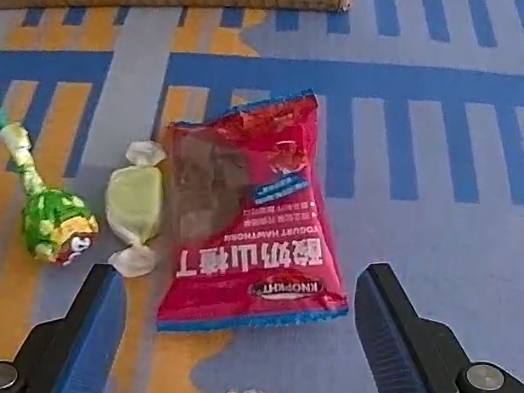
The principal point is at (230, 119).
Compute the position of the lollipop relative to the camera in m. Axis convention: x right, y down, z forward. (-0.055, 0.028, 0.154)
